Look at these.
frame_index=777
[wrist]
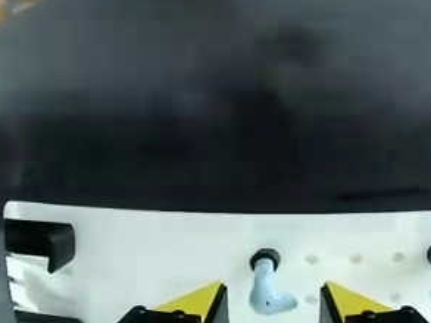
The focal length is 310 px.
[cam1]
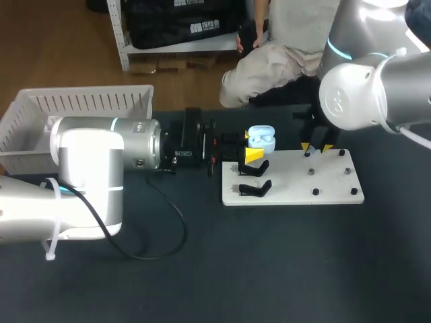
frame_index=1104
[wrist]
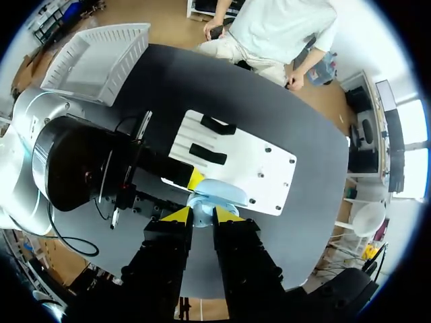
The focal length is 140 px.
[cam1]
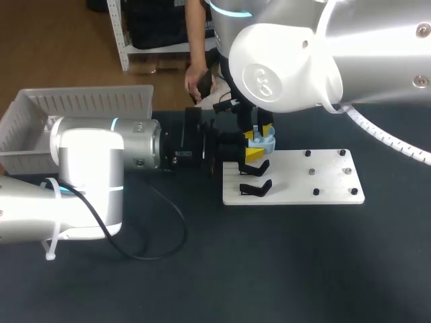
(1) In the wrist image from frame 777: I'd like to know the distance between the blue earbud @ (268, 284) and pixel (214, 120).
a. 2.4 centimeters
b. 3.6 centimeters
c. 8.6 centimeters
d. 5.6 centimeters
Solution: c.
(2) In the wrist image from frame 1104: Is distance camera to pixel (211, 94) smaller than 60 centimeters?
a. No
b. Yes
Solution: b.
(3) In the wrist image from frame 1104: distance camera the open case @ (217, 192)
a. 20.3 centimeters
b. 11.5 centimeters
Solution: b.
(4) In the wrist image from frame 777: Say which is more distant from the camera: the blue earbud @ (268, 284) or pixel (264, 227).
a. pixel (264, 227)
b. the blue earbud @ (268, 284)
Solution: a.
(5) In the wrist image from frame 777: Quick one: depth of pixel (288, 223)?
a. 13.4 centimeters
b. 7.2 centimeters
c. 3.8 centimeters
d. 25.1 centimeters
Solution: a.
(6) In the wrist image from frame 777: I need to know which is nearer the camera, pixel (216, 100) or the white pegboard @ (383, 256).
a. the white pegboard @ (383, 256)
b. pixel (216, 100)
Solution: a.
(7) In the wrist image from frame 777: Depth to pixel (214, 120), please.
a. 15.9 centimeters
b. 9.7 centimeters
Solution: a.
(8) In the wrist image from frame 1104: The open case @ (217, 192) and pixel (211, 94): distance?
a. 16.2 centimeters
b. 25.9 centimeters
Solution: b.
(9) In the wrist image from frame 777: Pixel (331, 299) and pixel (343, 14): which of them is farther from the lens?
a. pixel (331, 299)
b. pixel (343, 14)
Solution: b.
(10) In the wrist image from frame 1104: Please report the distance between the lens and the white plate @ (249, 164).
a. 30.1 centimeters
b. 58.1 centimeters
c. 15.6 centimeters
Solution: a.
